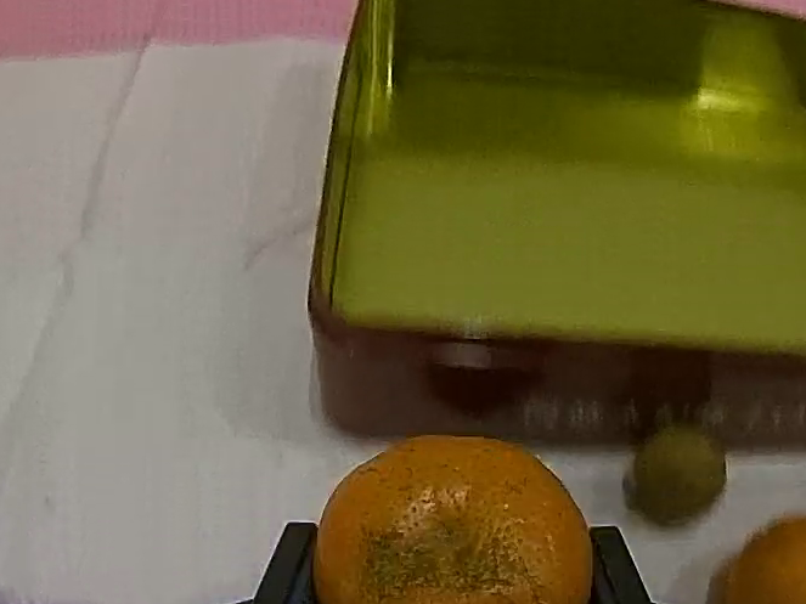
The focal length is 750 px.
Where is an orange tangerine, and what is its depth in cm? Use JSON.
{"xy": [452, 569], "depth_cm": 9.6}
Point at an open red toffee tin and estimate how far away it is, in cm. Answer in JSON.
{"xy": [671, 184], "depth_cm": 27.1}
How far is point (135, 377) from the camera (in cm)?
20.8
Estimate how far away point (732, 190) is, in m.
0.272
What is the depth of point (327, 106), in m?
0.283
